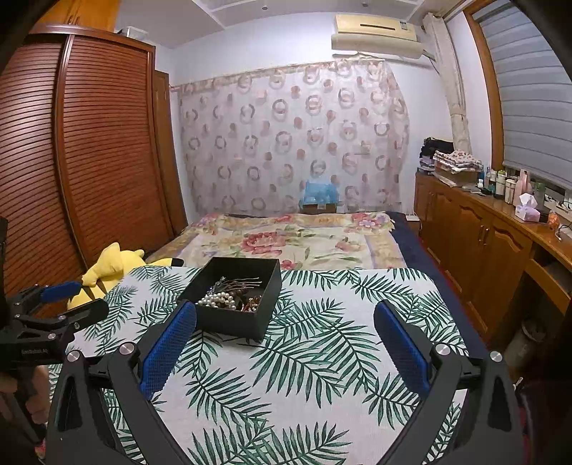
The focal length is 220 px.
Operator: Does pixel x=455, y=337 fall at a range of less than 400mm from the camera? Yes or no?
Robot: Yes.
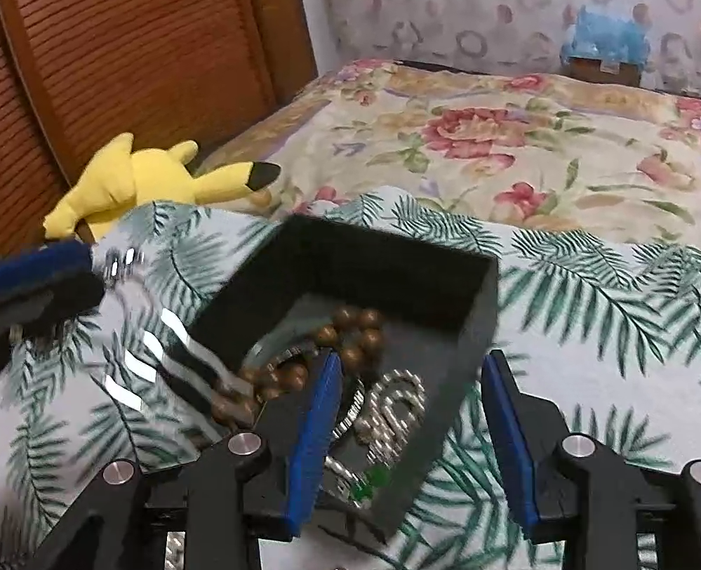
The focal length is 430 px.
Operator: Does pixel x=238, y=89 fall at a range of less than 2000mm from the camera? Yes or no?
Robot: Yes.
